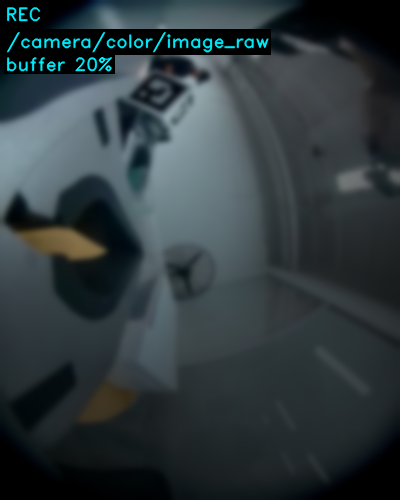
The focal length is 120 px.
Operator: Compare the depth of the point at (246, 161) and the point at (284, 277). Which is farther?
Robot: point at (246, 161)
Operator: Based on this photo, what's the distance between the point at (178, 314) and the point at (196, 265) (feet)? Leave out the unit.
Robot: 2
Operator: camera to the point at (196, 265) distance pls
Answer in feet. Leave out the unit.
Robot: 5
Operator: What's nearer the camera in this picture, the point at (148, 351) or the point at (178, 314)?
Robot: point at (148, 351)
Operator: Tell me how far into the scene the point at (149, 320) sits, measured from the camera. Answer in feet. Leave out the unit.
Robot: 1
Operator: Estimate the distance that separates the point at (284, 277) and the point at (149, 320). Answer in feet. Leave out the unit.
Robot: 6
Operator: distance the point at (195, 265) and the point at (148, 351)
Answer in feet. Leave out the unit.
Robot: 4
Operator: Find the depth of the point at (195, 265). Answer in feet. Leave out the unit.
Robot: 5
